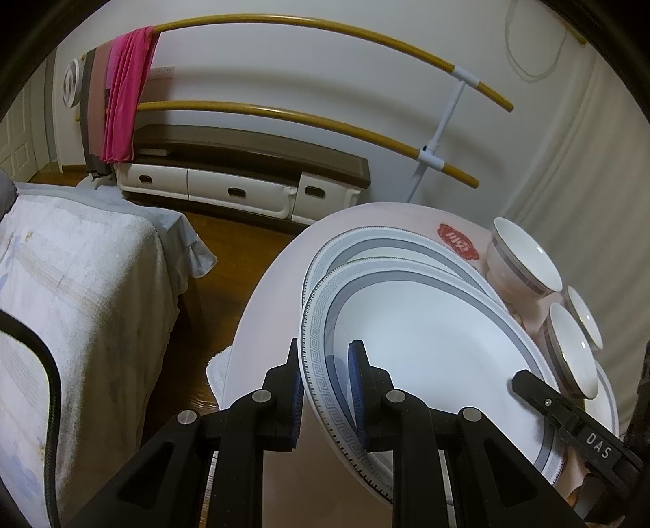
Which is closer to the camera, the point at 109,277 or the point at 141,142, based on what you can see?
the point at 109,277

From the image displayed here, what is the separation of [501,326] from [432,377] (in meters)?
0.083

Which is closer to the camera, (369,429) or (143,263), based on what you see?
(369,429)

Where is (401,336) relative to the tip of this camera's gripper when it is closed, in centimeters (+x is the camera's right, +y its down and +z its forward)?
(5.2, 0.4, 3.6)

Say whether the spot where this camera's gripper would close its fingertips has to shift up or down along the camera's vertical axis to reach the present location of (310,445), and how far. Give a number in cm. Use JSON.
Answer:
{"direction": "down", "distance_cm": 6.0}

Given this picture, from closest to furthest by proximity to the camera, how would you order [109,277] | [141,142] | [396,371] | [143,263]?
[396,371], [109,277], [143,263], [141,142]

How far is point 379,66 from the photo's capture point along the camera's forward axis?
923 millimetres

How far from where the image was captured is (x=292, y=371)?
9.6 cm

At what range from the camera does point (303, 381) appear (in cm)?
9.6

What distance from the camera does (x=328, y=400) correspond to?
9.5cm

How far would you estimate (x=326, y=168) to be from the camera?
110.9 cm

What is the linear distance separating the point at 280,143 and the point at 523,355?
136.7 cm

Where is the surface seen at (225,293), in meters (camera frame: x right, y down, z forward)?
(-0.442, 0.061, 1.061)

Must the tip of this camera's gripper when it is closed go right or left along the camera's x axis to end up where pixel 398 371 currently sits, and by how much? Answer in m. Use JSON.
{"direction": "right", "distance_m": 0.047}

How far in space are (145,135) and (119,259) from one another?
119.4 centimetres

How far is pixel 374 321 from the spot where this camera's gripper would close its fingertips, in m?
0.046

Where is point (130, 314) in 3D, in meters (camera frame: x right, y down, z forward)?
(-0.460, 0.083, 0.463)

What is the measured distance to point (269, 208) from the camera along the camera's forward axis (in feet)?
4.041

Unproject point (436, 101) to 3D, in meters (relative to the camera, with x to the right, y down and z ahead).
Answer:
(0.588, -0.946, 1.006)

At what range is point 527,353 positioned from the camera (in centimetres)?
15.6

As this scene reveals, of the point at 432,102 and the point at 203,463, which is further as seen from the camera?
the point at 432,102

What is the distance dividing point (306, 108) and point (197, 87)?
2.278 feet

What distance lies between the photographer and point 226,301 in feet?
3.404

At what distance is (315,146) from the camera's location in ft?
4.171

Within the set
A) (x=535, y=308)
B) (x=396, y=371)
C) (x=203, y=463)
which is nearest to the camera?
(x=203, y=463)

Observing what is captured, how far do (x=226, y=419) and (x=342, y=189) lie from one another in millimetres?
1170

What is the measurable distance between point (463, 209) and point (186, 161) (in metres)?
1.689
